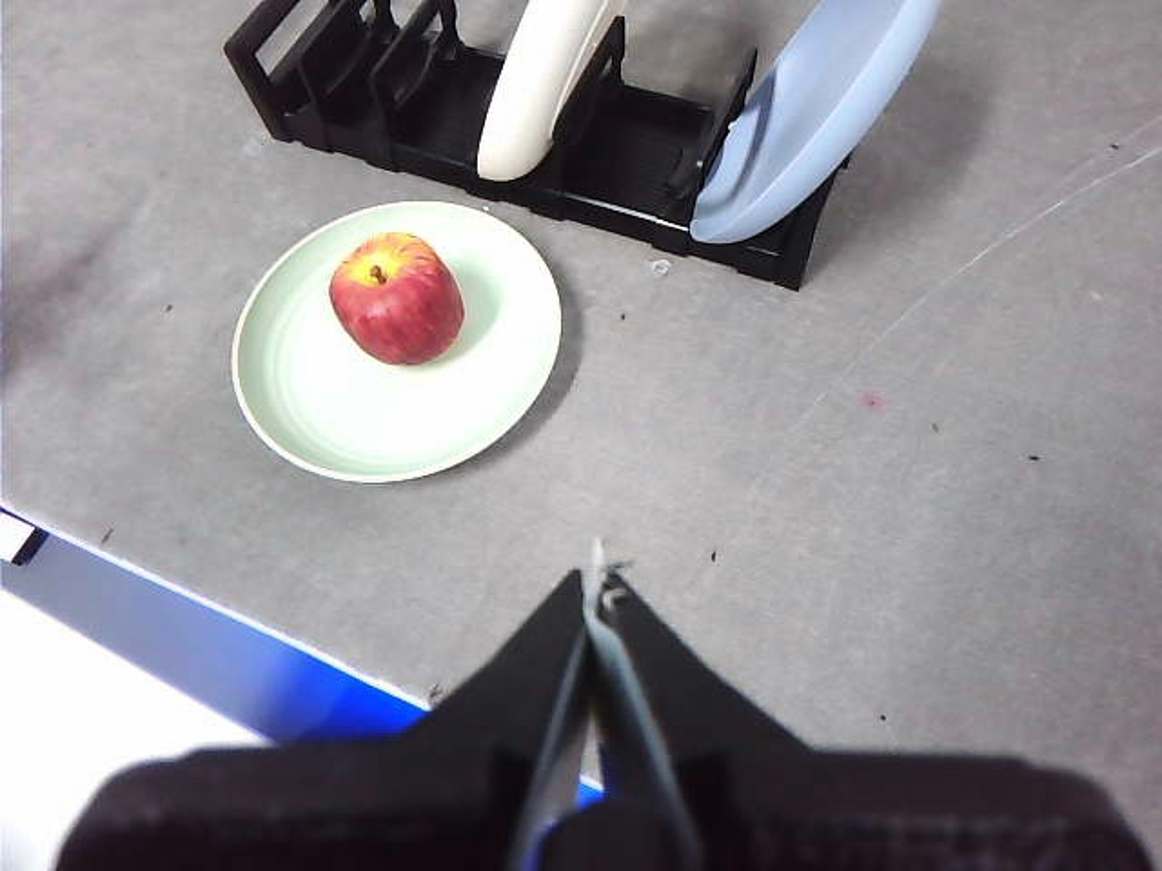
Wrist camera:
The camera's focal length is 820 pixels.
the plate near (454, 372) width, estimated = 200 mm
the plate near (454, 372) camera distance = 503 mm
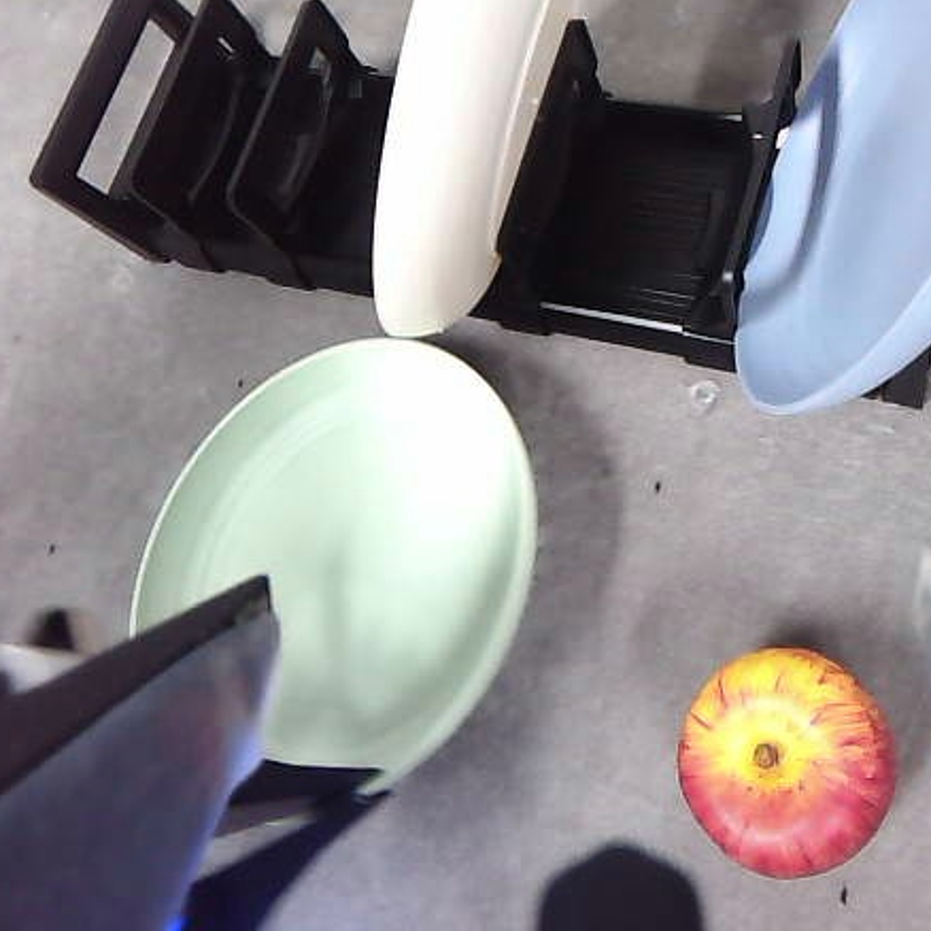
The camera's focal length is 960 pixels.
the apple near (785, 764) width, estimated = 66 mm
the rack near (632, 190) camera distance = 439 mm
